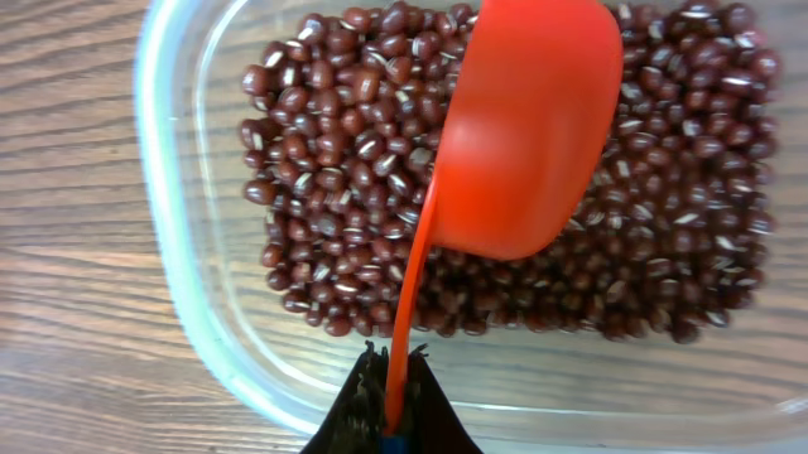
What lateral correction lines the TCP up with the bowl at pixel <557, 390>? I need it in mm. Roughly 63 mm to the right for the bowl at pixel <557, 390>.
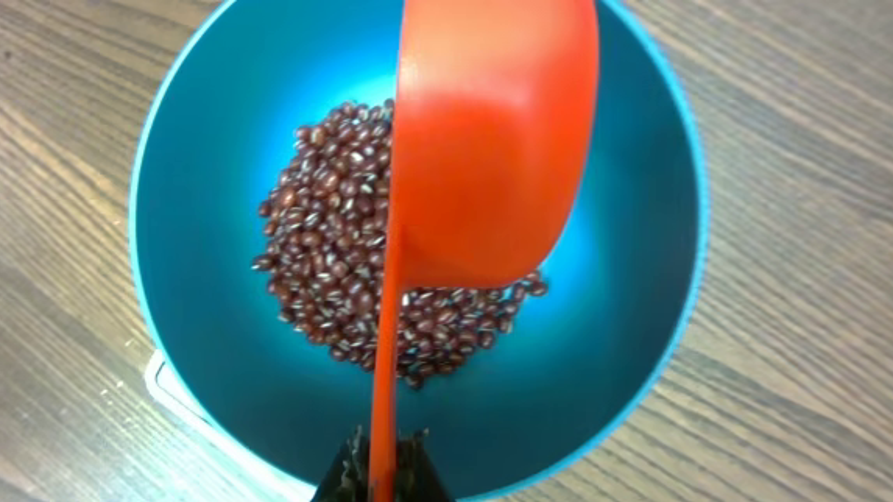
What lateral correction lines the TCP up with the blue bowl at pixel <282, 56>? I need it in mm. Roughly 39 mm to the left for the blue bowl at pixel <282, 56>.
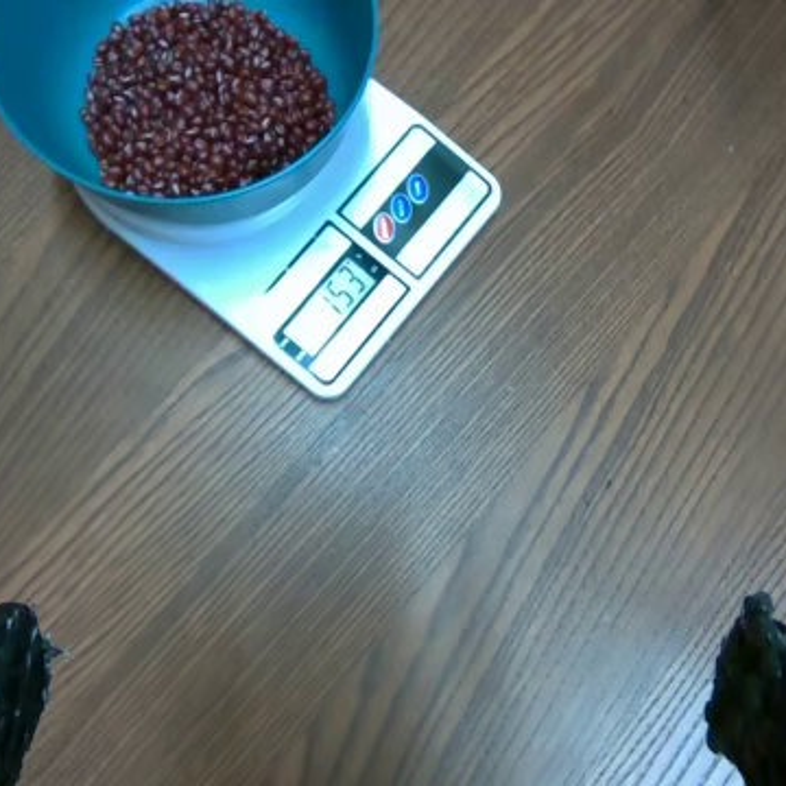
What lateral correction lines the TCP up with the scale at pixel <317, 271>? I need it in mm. Roughly 37 mm to the left for the scale at pixel <317, 271>.
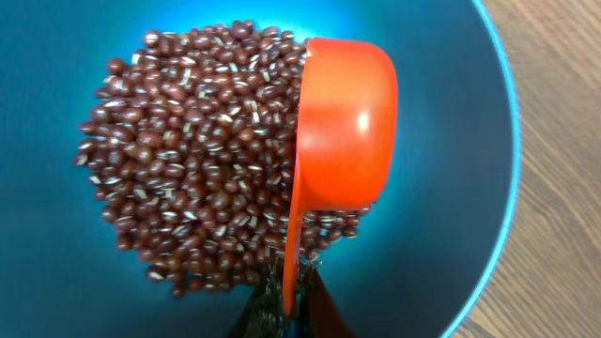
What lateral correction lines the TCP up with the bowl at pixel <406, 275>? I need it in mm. Roughly 40 mm to the right for the bowl at pixel <406, 275>.
